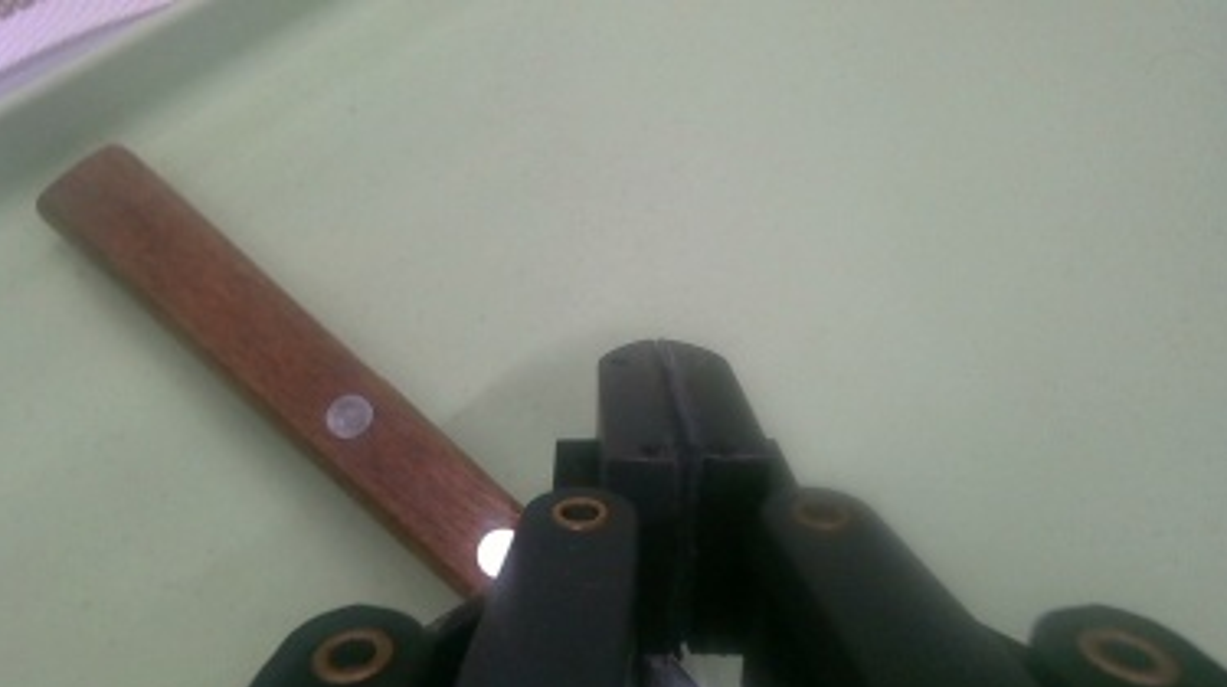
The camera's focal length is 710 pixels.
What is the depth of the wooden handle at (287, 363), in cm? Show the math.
Physical size ~ 1.5 cm
Edge pixels: (252, 402), (320, 327)
Size in pixels = sqrt((320 - 252)**2 + (402 - 327)**2) = 101 px
Depth = focal length * physical size / size in pixels = 710 * 1.5 / 101 = 10.5 cm
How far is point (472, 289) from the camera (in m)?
0.116
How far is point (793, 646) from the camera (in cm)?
6.5
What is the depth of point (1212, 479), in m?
0.126
